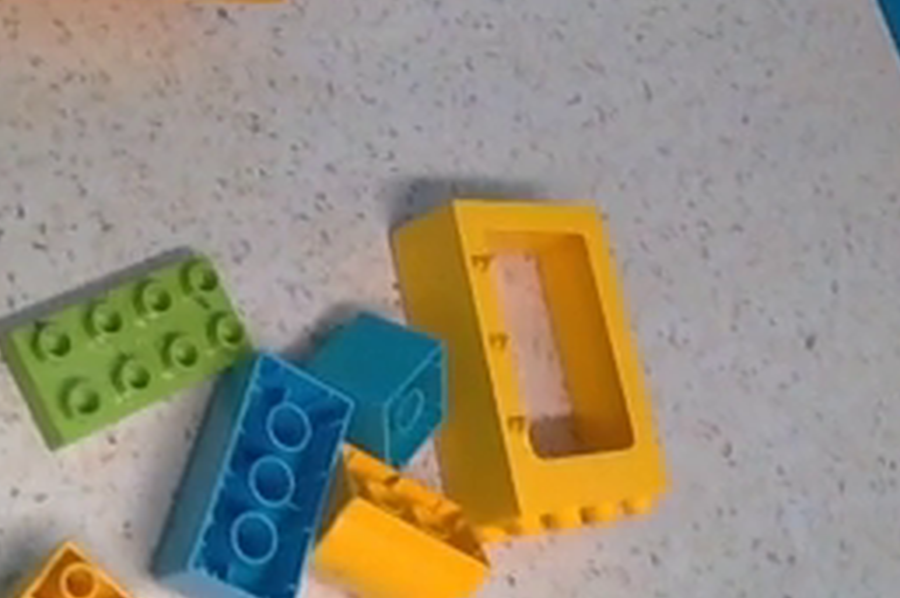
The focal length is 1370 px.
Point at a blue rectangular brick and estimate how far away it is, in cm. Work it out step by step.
Pixel: (386, 365)
Edges: (333, 331), (432, 430)
Size in pixels = √((432 − 333)² + (430 − 331)²) = 140 px
Physical size ≈ 4.2 cm
Distance from the camera = focal length × physical size ÷ size in pixels = 1370 × 4.2 ÷ 140 = 41.1 cm
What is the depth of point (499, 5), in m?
0.502
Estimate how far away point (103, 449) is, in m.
0.351
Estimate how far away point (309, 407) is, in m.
0.377
